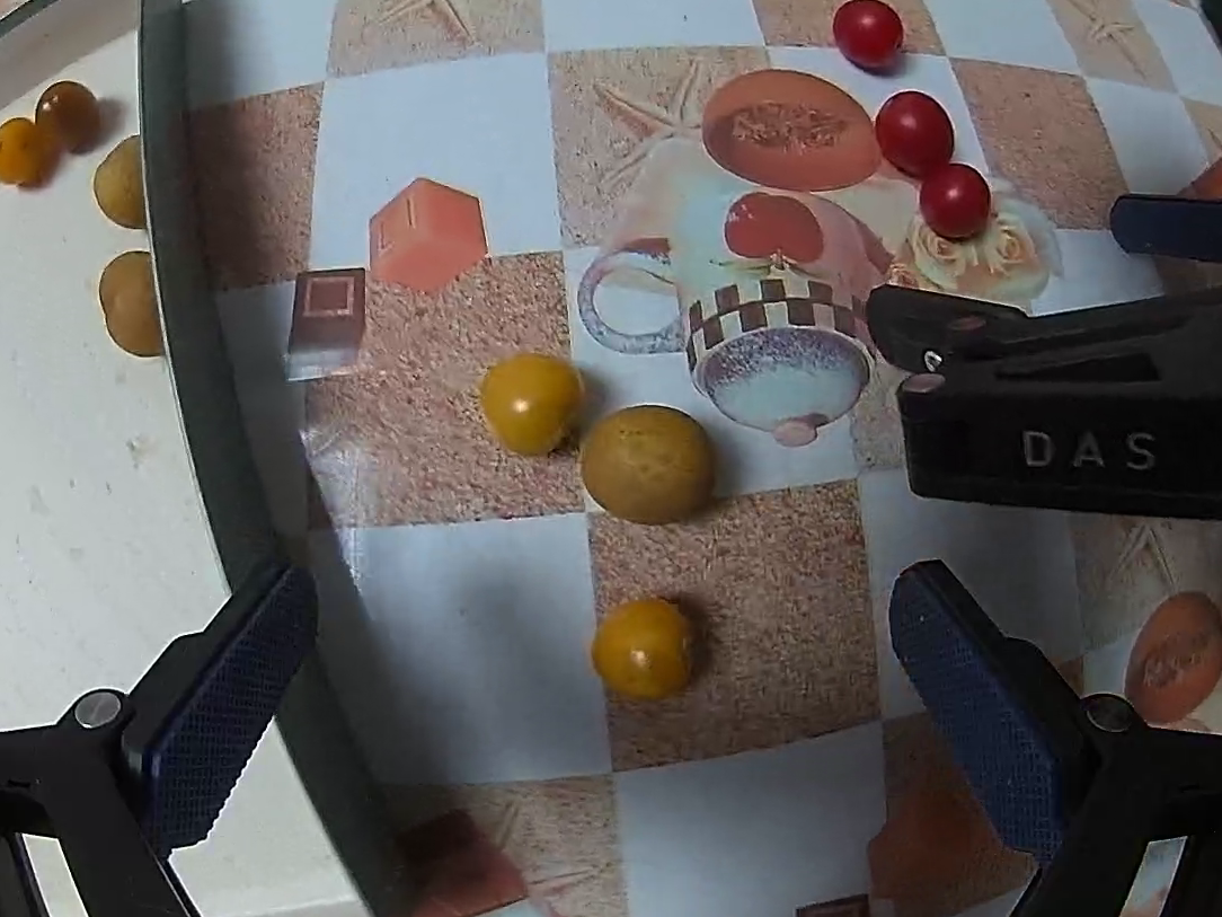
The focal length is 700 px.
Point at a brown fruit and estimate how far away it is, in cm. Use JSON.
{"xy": [647, 464], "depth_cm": 13.7}
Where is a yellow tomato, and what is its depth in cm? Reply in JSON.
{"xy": [642, 646], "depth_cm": 13.6}
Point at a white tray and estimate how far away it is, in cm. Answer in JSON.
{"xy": [28, 607], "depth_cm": 13.6}
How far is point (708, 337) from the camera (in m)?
0.169
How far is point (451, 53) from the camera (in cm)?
18.8
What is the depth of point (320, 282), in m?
0.169
